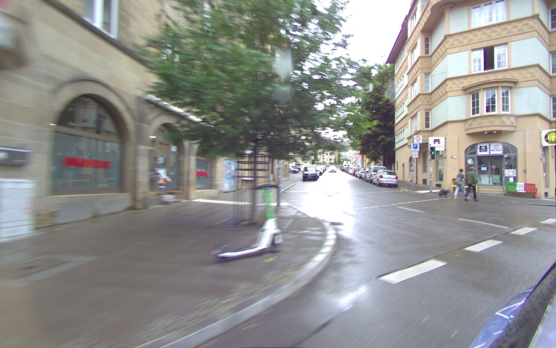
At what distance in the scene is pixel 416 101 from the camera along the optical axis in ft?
87.8

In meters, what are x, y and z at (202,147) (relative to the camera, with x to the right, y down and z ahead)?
(-2.03, -0.63, 8.15)

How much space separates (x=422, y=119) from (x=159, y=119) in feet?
74.5

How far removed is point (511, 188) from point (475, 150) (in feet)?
19.1

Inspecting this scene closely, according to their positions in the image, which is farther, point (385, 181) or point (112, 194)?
point (385, 181)

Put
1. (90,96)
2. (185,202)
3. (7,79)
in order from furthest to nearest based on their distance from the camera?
(185,202)
(90,96)
(7,79)

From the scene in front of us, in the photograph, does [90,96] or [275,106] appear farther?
[90,96]

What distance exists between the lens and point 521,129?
756 inches

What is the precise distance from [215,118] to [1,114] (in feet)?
13.8

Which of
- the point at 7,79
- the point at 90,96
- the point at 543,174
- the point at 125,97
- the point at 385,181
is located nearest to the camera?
the point at 7,79

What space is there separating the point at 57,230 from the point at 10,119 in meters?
2.39

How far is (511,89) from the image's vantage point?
19.4m

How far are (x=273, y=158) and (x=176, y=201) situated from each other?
5028mm

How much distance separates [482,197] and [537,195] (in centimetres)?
547

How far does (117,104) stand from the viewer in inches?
336

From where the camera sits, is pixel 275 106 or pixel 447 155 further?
pixel 447 155

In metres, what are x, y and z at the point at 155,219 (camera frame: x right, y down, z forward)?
(-3.24, 1.30, 7.86)

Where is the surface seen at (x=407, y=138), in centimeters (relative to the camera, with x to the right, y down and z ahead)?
(1552, -364, 3345)

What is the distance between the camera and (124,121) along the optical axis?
29.4 feet

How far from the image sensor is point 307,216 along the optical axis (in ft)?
30.0

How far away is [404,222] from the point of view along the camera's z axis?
8604 mm

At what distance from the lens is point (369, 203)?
1328 centimetres

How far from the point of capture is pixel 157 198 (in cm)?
1059
